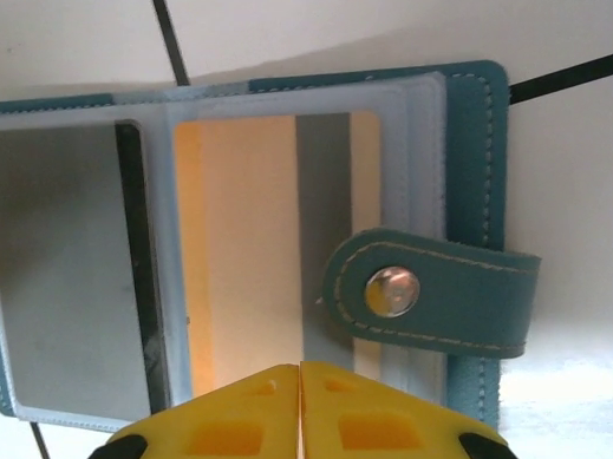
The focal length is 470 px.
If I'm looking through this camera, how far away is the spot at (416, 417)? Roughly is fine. ~0.07 m
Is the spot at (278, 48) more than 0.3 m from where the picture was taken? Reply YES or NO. NO
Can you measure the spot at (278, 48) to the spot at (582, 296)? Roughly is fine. ~0.09 m
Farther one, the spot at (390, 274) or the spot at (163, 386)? the spot at (163, 386)
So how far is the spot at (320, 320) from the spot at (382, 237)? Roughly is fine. ~0.03 m
